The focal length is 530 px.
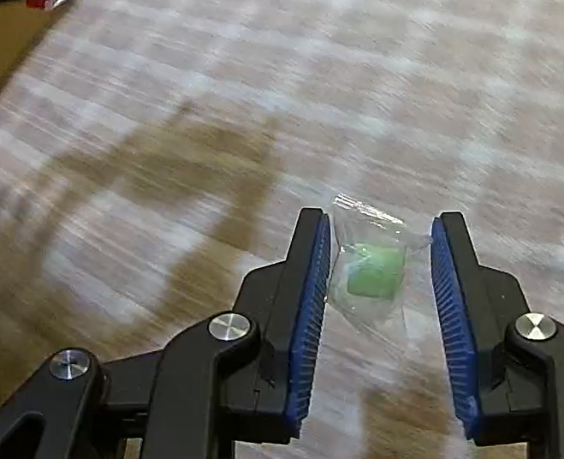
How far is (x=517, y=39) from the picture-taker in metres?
0.229

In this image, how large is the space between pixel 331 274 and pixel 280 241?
0.277 ft

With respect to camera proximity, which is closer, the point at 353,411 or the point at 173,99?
the point at 353,411

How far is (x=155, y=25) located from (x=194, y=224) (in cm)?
14.4

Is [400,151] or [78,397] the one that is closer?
[78,397]

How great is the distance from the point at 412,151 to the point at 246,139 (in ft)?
0.244

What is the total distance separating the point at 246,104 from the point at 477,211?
120 mm

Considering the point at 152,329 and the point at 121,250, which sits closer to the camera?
the point at 152,329

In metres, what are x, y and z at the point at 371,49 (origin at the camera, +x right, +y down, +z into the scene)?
(0.044, -0.089, 0.247)

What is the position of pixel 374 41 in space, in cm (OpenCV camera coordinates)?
(4.6, -9.4, 24.9)

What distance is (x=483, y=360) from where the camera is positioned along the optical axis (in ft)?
0.249

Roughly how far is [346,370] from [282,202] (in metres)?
0.075

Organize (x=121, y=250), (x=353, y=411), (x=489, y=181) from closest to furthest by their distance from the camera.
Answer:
(x=353, y=411)
(x=489, y=181)
(x=121, y=250)

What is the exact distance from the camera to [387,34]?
9.83 inches

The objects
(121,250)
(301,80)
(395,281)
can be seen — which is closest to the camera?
(395,281)

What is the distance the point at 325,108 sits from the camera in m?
0.235

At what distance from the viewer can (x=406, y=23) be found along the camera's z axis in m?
0.251

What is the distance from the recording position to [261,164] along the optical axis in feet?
0.748

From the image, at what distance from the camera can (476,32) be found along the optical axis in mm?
237

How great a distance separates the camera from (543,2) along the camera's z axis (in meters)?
0.237

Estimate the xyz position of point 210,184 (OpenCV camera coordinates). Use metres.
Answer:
(-0.031, -0.019, 0.228)

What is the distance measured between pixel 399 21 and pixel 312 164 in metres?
0.096

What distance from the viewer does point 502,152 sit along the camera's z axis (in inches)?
7.99
